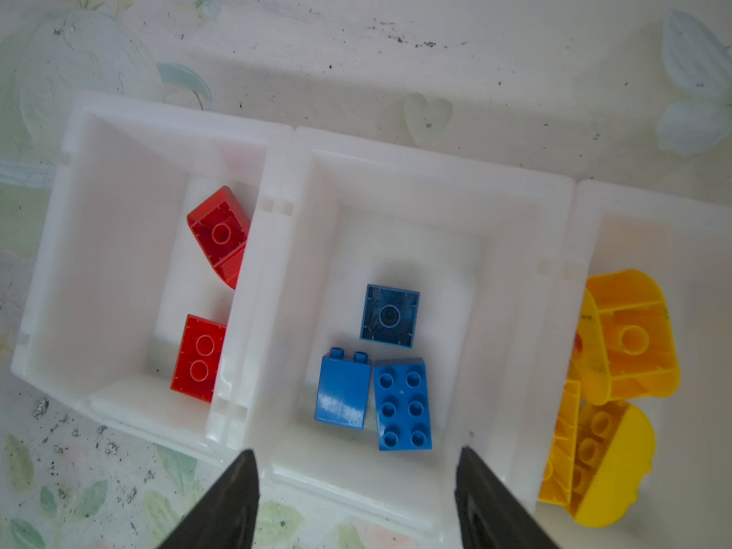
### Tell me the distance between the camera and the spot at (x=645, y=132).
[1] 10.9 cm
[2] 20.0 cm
2

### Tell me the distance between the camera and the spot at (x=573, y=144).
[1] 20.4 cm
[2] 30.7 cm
1

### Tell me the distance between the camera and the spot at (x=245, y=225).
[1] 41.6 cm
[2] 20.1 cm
2

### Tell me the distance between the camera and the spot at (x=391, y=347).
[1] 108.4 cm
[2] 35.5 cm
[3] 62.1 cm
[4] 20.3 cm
4

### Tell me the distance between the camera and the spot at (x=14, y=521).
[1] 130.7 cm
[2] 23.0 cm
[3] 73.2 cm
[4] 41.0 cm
2

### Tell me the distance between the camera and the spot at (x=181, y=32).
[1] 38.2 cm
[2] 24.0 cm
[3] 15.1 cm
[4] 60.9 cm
2

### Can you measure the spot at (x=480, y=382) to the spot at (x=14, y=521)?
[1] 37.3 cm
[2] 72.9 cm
1

